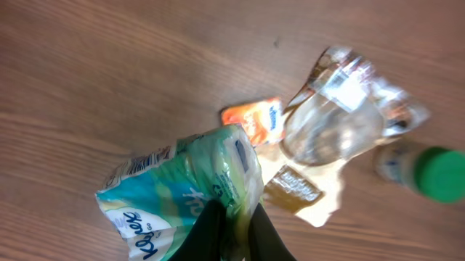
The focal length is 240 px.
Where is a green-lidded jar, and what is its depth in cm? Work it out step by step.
Position in the image: (423, 167)
Opposite edges: (416, 191), (427, 146)
Size in pixels = sqrt((427 - 416)^2 + (191 - 146)^2) = 46 px
Physical size ≈ 5.8 cm
Depth = focal length * physical size / size in pixels = 240 * 5.8 / 46 = 30.3 cm
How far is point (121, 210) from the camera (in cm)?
10.2
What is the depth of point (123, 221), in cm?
10.4
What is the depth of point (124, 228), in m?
0.10
